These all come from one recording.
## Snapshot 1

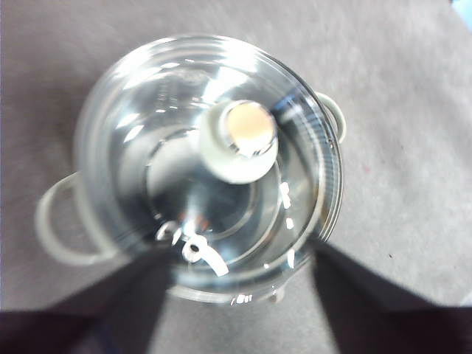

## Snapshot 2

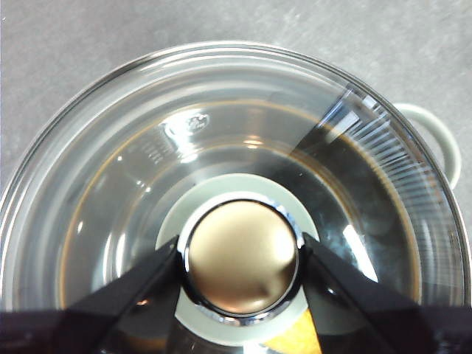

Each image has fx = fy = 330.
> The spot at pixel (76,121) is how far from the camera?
Roughly 14.6 centimeters.
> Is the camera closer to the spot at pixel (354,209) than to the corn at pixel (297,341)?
Nope.
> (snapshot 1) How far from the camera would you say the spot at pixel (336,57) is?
Roughly 57.6 centimeters.
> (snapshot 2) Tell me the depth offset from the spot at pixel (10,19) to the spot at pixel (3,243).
Roughly -24.3 centimeters.
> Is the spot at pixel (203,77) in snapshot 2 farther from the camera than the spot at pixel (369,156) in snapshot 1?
Nope.
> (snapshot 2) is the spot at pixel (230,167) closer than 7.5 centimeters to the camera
Nope.
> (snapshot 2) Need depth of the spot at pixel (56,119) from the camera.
Roughly 14.3 centimeters.
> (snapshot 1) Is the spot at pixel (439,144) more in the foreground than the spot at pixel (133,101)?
Nope.
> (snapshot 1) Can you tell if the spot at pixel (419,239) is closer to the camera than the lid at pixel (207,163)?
Nope.
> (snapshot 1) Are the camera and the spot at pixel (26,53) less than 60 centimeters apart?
Yep.
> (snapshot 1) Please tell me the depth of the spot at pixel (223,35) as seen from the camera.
Roughly 51.2 centimeters.
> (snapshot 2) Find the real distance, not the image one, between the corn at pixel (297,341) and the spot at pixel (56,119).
Roughly 13.4 centimeters.
